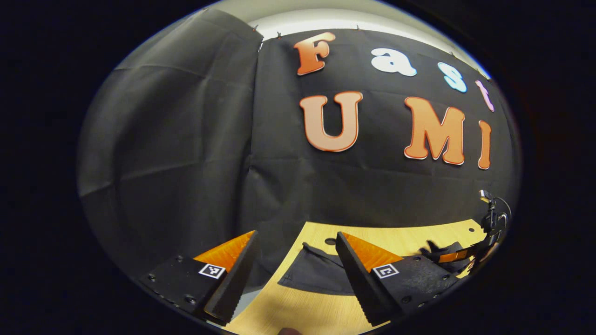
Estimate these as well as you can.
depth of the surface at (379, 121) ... 0.565 m
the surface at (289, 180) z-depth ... 0.774 m
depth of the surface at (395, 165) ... 0.564 m
